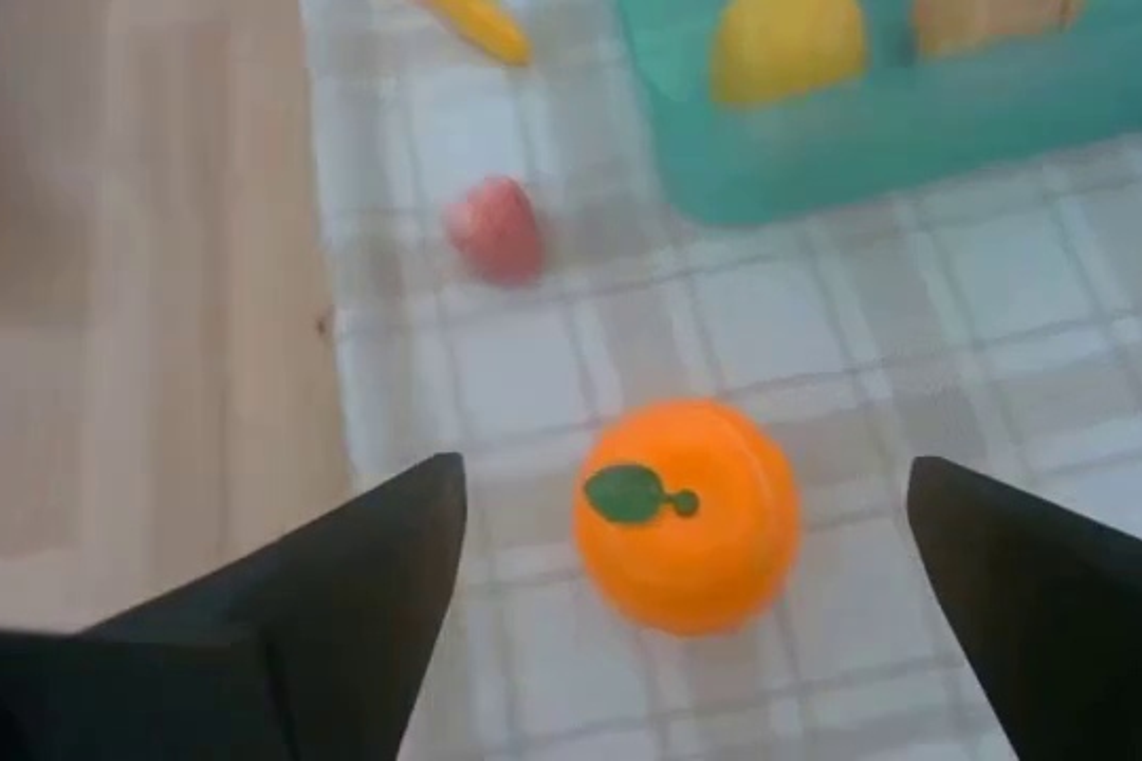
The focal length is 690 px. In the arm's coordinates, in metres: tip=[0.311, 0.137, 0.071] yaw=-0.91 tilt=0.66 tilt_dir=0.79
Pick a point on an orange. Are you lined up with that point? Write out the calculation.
Orange: at (686, 514)
Spot straight below the gripper: (700, 515)
Offset right in the image ≈ -0.002 m
Offset up in the image ≈ 0.000 m
Image right, in the arm's axes = (cos(yaw), sin(yaw)) = (cos(-0.91), sin(-0.91)) = (0.614, -0.790)
Image up, in the arm's axes = (-sin(yaw), cos(yaw)) = (0.790, 0.614)
Move = offset right × image right + offset up × image up = -0.002 × (0.614, -0.790) + 0.000 × (0.790, 0.614) = (-0.001, 0.002) m
Target = tip + move = (0.311, 0.137) + (-0.001, 0.002) = (0.310, 0.139) m
Distance to move = √((-0.001)² + 0.002²) = 0.002 m
Lined up (within 0.02 m)? 0.002 < 0.02, so yes
